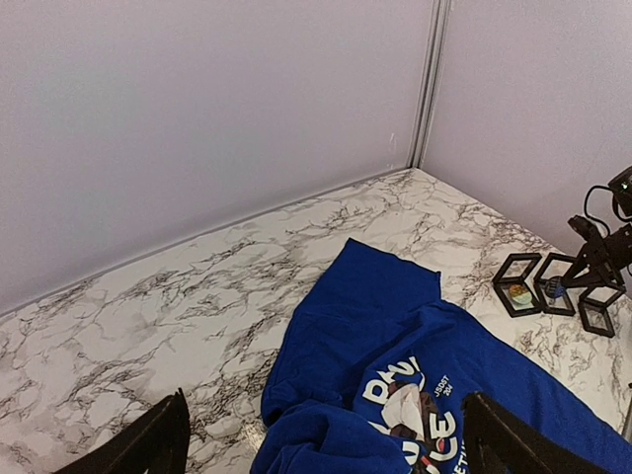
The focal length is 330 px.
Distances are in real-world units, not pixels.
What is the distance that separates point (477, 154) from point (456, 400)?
635 mm

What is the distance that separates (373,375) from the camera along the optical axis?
0.329 m

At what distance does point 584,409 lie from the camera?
0.313 meters

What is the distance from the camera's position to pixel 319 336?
1.340 feet

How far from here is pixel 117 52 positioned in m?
0.350

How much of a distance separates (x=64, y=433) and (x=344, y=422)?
0.326m

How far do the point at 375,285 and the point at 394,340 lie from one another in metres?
0.101

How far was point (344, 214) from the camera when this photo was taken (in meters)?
0.658

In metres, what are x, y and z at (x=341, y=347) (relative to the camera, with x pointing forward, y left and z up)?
(0.399, -0.023, -0.128)

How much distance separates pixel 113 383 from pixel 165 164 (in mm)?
341

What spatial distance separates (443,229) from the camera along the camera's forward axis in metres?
0.643

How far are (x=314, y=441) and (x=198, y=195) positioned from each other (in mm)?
468

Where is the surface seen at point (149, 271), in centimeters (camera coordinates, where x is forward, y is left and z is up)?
(48.7, 27.9, -4.4)

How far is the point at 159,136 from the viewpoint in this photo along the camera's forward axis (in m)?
0.459

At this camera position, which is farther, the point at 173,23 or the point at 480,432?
the point at 173,23

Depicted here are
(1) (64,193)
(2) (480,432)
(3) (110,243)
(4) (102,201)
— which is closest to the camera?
(2) (480,432)

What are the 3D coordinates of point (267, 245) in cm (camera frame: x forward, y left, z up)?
(56.2, 9.5, -0.3)

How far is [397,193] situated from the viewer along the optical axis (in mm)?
751

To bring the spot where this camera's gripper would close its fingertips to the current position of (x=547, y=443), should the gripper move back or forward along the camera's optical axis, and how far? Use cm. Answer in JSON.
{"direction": "back", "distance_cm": 3.7}

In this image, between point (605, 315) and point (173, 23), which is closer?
point (173, 23)

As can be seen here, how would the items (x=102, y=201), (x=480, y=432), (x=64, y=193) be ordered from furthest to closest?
(x=102, y=201)
(x=64, y=193)
(x=480, y=432)

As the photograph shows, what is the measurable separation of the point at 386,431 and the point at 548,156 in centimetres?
67.2

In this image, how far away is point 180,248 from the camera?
0.539 metres

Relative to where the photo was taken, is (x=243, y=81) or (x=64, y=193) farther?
(x=243, y=81)

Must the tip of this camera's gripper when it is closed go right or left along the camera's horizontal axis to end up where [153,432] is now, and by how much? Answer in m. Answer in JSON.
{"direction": "left", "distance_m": 0.046}

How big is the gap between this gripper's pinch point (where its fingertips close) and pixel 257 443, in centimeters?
26.3

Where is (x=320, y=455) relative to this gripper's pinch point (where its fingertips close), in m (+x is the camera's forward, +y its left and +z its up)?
(0.092, 0.002, -0.083)
